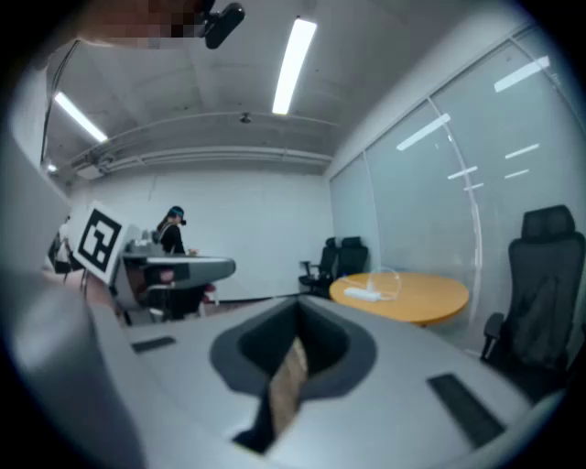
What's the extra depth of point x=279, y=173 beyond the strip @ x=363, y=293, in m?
1.97 metres
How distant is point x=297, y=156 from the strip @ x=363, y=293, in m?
2.45 metres
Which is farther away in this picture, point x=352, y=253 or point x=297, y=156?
point x=297, y=156
